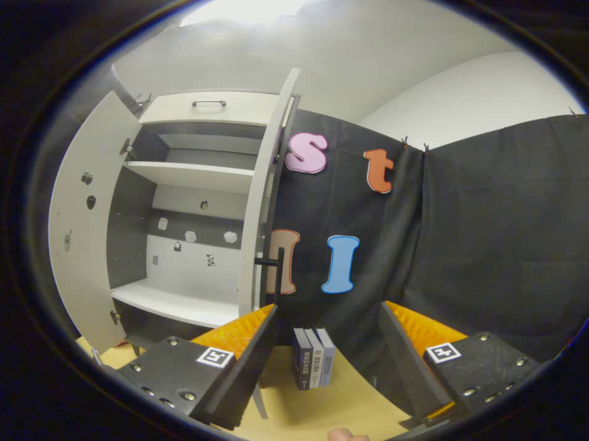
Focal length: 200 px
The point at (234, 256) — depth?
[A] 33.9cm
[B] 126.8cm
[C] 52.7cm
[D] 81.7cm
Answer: D
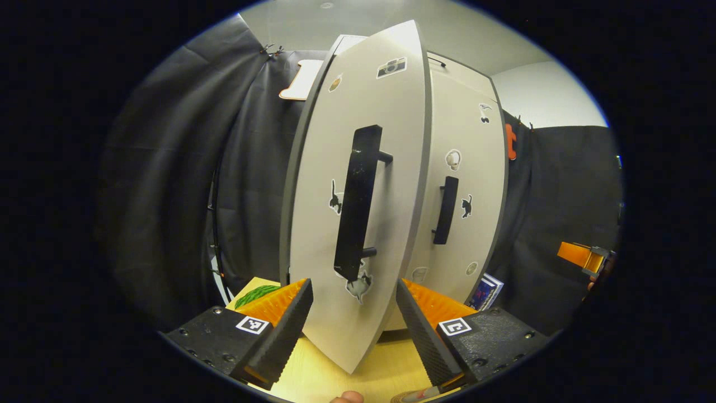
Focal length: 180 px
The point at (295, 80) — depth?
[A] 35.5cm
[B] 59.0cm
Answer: B
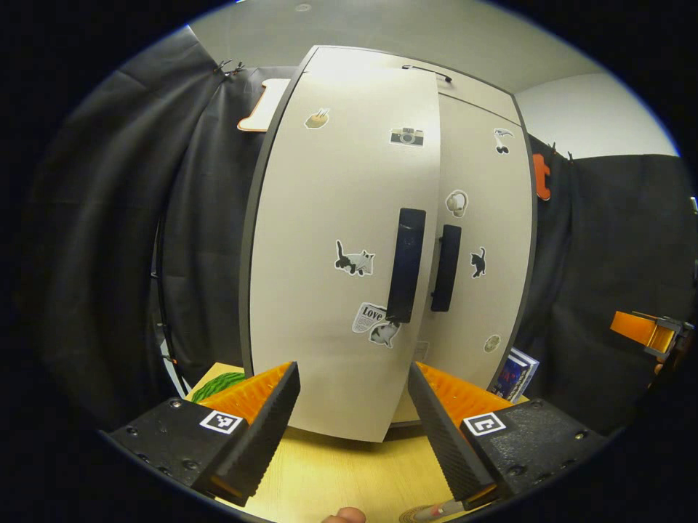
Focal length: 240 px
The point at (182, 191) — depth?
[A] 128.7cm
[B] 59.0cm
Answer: B
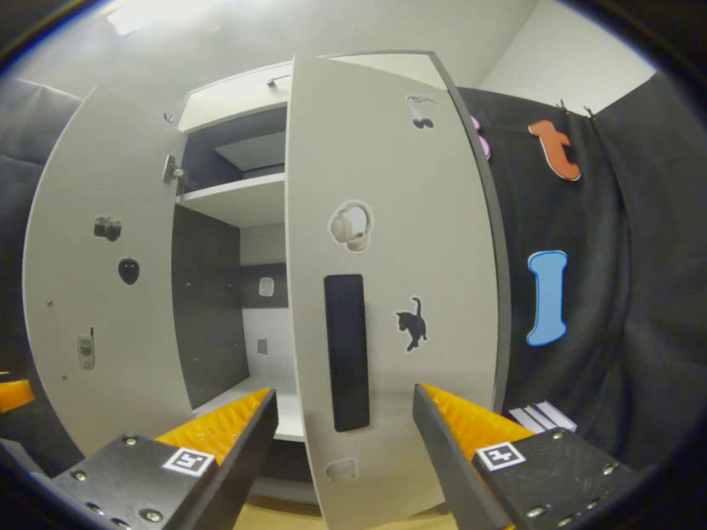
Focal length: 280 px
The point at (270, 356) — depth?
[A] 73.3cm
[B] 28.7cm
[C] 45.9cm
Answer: A
